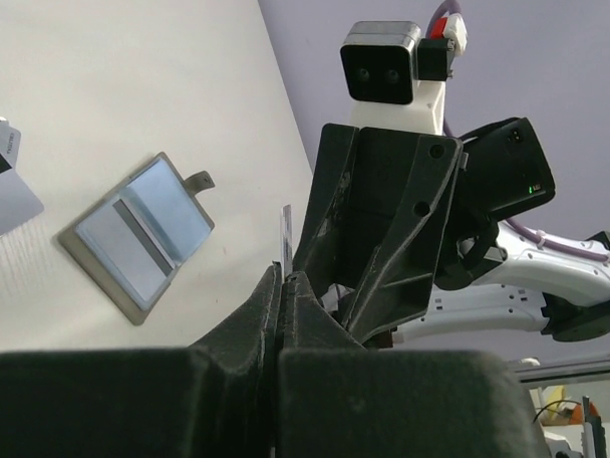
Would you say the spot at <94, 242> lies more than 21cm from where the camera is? Yes
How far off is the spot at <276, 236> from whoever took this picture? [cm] It's 62.2cm away.
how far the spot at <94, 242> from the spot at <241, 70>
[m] My estimate is 0.455m.
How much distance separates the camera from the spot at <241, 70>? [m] Roughly 0.674m.
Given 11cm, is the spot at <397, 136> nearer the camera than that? No
